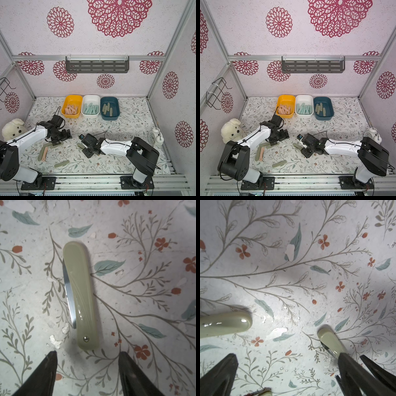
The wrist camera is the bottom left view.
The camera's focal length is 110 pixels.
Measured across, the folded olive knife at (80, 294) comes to 2.7 cm.
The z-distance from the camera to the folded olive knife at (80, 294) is 11.0 cm.
